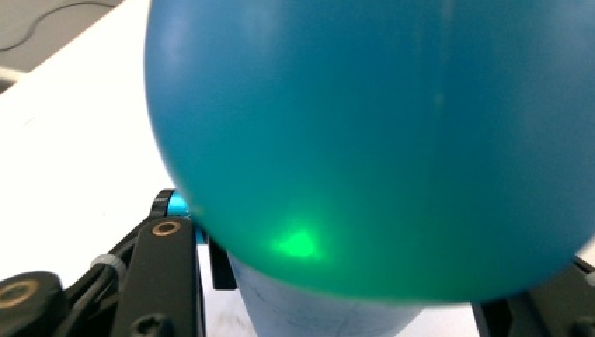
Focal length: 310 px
Question: Is distance camera to pixel (x=49, y=23) smaller than 300cm?
Answer: yep

Question: Looking at this photo, is pixel (x=108, y=222) or pixel (x=180, y=236) farther from where the picture was taken?
Answer: pixel (x=108, y=222)

Question: Give me the direct distance from pixel (x=110, y=107) to pixel (x=108, y=222). [cm]
Answer: 12.6cm

Question: what depth is pixel (x=51, y=268) at
[cm]
Answer: 19.7cm

